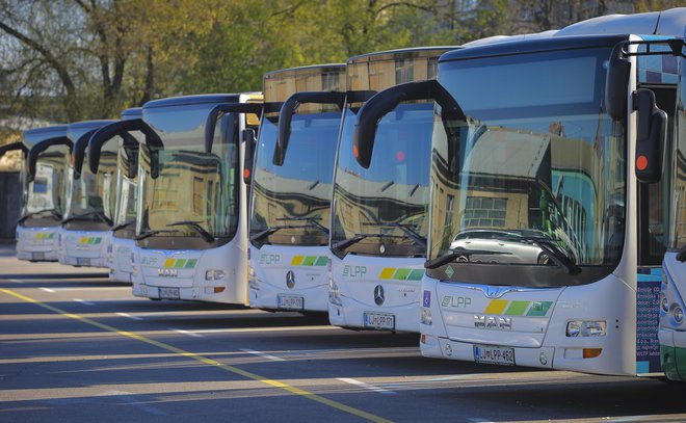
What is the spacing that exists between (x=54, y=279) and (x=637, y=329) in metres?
20.8

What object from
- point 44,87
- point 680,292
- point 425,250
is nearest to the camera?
point 680,292

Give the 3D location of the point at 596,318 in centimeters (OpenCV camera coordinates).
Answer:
(191, 81, 1068)

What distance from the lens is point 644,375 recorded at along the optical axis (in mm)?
10742

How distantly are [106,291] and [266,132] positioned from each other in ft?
29.1

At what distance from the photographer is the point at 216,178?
18875 millimetres

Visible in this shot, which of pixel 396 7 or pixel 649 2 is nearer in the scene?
pixel 649 2

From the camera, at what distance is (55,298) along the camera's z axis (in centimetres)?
2364

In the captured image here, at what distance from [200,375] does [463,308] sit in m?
2.88

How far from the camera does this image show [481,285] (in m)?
11.4

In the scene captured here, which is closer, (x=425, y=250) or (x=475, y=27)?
(x=425, y=250)

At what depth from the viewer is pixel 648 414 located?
10.9 m

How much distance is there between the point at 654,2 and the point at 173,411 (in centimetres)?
1968

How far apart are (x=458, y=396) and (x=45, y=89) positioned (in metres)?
35.8

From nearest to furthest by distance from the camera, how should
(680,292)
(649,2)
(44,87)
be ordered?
(680,292), (649,2), (44,87)

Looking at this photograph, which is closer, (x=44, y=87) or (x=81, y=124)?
(x=81, y=124)

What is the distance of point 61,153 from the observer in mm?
30891

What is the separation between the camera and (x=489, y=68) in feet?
38.5

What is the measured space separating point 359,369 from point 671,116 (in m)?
4.27

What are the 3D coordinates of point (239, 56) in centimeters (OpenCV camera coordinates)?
(-337, -505, 4625)

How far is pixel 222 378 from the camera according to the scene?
42.3ft

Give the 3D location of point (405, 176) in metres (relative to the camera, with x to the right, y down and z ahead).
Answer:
(0.65, -0.37, 14.67)

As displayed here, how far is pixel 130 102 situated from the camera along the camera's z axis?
1811 inches
